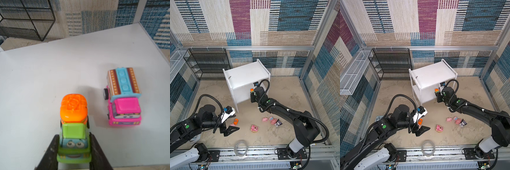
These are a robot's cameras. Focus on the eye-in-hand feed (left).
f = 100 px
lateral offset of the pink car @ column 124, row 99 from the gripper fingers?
4.6 centimeters right

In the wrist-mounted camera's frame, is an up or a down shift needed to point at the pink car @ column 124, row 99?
up

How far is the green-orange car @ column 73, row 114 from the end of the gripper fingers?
3.0 centimeters

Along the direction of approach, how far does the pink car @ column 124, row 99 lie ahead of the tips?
1.1 centimeters

